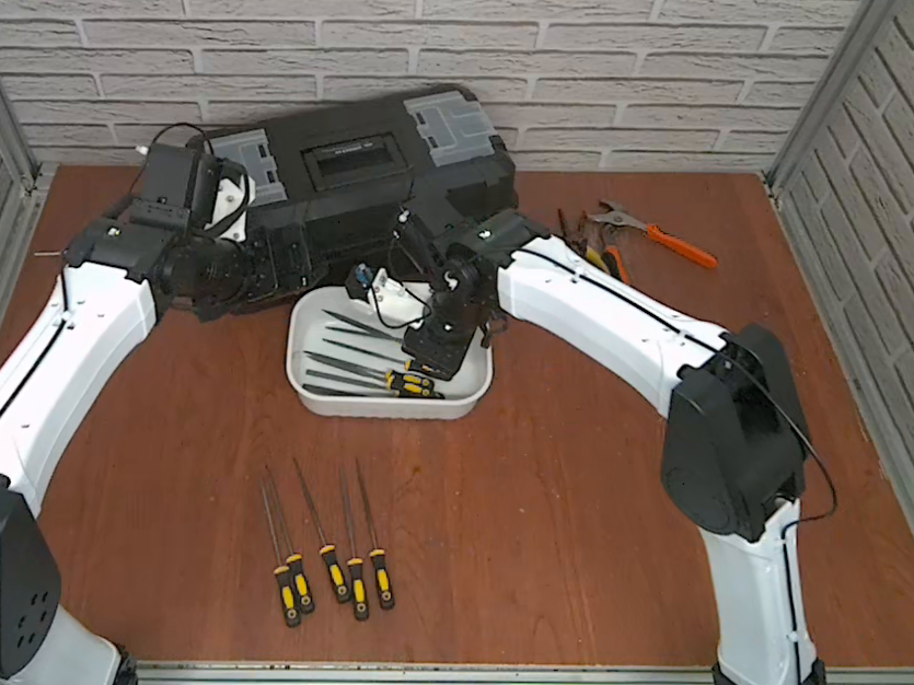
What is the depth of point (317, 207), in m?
0.962
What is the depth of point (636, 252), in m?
1.137
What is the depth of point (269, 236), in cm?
74.4
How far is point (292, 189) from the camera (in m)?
0.966
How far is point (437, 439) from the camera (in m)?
0.955
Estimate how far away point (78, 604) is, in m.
0.830
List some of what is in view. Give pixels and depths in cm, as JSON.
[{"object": "file tool eleventh from left", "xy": [404, 389], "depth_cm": 97.0}, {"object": "orange handled pliers", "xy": [610, 218], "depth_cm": 116.6}]
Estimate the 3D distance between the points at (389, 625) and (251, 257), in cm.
41.3
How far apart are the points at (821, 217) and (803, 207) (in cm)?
5.4
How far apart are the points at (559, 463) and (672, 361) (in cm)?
42.6
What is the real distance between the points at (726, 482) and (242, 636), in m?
0.530
